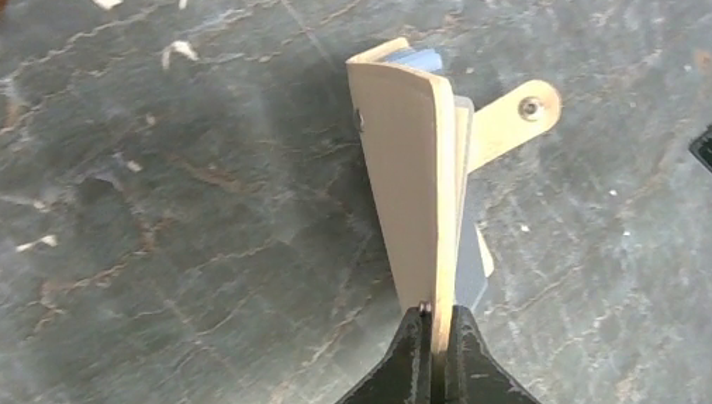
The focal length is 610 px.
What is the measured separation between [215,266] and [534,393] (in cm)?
15.4

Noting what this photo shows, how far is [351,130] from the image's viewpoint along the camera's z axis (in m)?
0.236

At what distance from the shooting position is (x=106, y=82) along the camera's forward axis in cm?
19.6

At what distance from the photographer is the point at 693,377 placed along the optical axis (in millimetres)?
329

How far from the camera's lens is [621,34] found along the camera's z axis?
334 millimetres

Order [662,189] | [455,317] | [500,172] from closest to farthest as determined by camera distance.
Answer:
[455,317], [500,172], [662,189]

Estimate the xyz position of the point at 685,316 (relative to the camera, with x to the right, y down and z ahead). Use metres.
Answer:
(0.196, 0.067, 0.333)

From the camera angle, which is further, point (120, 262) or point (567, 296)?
point (567, 296)

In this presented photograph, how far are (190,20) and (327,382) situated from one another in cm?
13.0

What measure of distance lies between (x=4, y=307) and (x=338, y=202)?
10.6 cm

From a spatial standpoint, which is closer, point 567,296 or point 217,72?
point 217,72

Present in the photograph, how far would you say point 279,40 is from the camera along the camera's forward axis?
0.226m

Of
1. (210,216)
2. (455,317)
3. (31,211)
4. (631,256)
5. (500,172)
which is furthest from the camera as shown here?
(631,256)

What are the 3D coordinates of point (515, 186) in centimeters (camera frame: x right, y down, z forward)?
(7.4, -0.7, 27.5)

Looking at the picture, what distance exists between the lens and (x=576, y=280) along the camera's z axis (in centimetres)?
28.8

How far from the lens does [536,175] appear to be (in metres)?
0.284

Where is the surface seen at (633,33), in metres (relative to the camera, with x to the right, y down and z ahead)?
(0.162, -0.099, 0.341)

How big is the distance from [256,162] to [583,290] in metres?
0.174

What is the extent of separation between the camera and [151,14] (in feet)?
0.676

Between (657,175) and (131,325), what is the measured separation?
0.941ft

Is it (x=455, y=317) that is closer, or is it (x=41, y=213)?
(x=455, y=317)

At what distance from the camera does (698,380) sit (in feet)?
1.084

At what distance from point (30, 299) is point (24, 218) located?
2.2 cm
